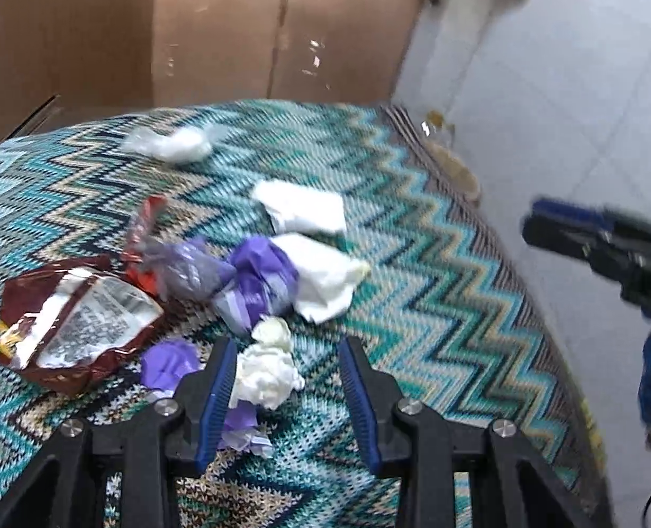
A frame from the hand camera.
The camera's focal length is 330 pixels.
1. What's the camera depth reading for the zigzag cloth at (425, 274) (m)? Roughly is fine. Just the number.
0.27
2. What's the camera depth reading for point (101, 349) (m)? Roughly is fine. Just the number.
0.15
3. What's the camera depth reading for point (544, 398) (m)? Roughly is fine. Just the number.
0.22
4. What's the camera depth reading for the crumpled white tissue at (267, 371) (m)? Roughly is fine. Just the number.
0.14
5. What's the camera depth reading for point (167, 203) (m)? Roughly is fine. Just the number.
0.24
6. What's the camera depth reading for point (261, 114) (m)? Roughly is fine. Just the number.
0.36
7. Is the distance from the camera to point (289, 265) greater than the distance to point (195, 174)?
No.
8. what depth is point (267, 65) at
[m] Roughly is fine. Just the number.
0.96
